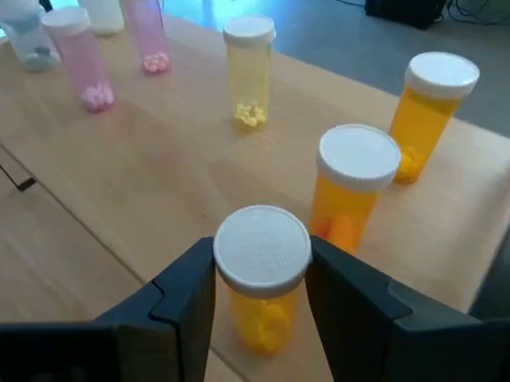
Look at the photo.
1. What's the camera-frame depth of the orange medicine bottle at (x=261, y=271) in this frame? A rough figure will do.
Somewhere near 9 cm.
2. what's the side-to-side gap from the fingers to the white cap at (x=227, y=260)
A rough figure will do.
Approximately 1 cm to the left.
